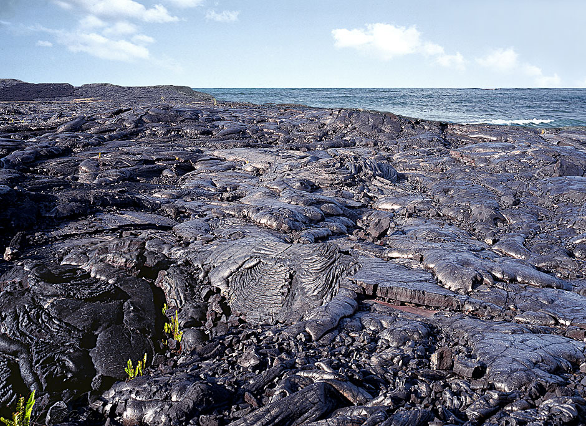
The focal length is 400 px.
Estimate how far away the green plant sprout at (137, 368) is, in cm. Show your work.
Endpoints: (124, 368), (146, 360)
Physical span ≈ 23.4 cm
Apparent span = √((146 - 124)² + (368 - 360)²) = 23 px
Distance = focal length · physical span / apparent span = 400 · 23.4 / 23 = 407.0 cm
